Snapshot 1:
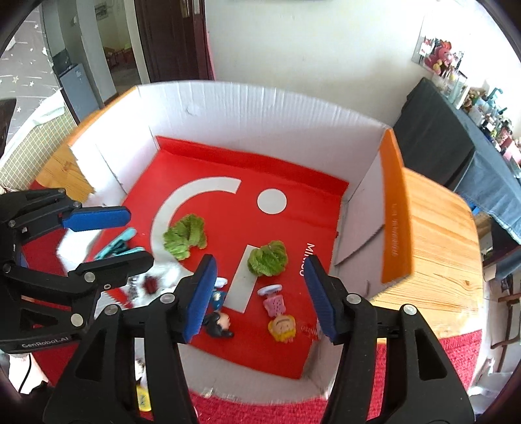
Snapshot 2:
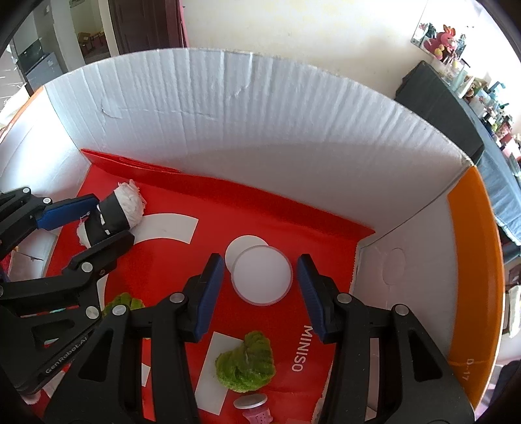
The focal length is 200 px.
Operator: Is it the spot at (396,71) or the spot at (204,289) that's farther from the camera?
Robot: The spot at (396,71).
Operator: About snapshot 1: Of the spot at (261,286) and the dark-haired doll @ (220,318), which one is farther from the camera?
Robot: The spot at (261,286).
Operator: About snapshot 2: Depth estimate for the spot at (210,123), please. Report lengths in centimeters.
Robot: 9 centimetres.
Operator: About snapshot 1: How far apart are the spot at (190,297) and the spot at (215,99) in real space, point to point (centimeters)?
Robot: 18 centimetres.
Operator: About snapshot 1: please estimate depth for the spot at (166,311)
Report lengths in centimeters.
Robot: 7 centimetres.
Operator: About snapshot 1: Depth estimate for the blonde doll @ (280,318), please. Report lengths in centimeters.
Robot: 14 centimetres.
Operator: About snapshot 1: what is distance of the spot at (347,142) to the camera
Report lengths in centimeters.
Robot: 17 centimetres.
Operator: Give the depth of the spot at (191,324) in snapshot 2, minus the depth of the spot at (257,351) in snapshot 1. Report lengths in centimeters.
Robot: -7 centimetres.
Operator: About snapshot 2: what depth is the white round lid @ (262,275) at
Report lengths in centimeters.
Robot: 11 centimetres.
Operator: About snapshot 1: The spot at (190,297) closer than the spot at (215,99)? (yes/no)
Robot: Yes.
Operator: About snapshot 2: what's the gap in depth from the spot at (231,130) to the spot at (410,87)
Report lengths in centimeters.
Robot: 56 centimetres.
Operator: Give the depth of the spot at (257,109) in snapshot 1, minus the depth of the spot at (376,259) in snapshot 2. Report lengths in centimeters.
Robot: 6 centimetres.
